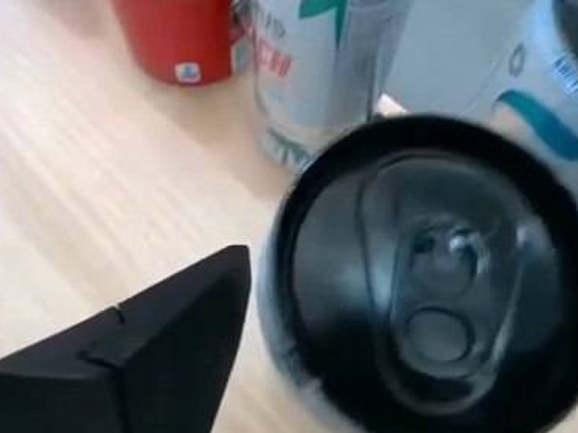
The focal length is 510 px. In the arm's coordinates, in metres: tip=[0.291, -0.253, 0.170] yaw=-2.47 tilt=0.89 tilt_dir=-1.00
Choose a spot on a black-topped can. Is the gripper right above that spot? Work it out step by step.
Black-topped can: pixel (434, 270)
Spot straight below the gripper: (406, 268)
Gap right in the picture ≈ -0.002 m
Gap up in the picture ≈ -0.010 m
Picture right, in the arm's axes = (cos(yaw), sin(yaw)) = (cos(-2.47), sin(-2.47)) = (-0.783, -0.622)
Picture up, in the arm's axes = (-sin(yaw), cos(yaw)) = (0.622, -0.783)
Move = gap right × picture right + gap up × picture up = -0.002 × (-0.783, -0.622) + (-0.010) × (0.622, -0.783) = (-0.005, 0.009) m
Target = tip + move = (0.291, -0.253) + (-0.005, 0.009) = (0.286, -0.244) m
Distance to move = √((-0.005)² + 0.009²) = 0.010 m
Lined up (within 0.02 m)? 0.010 < 0.02, so yes
